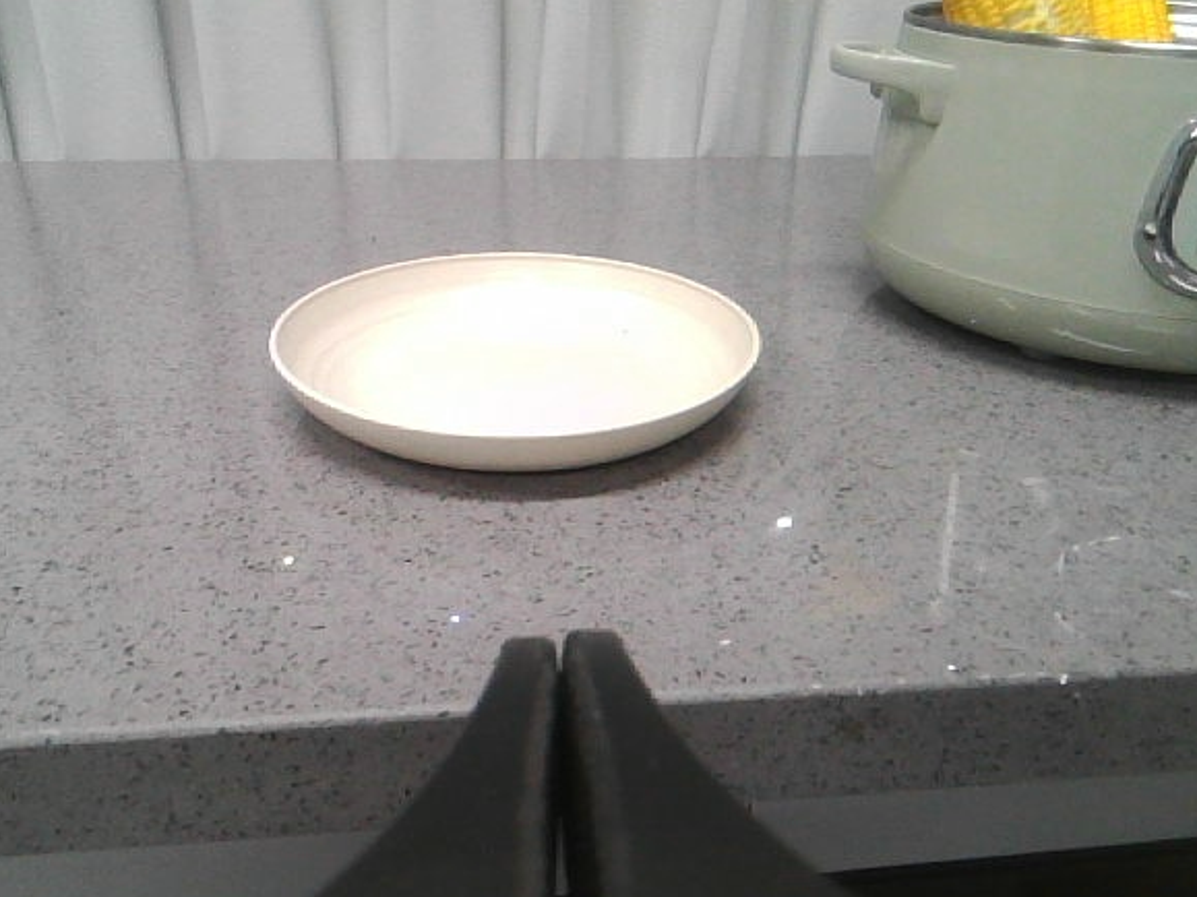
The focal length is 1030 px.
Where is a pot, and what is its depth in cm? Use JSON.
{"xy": [1055, 211], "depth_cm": 40.7}
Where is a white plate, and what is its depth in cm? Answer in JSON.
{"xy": [488, 360], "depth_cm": 43.9}
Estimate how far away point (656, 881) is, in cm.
7.1
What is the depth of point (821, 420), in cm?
40.6
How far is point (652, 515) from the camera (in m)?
0.34
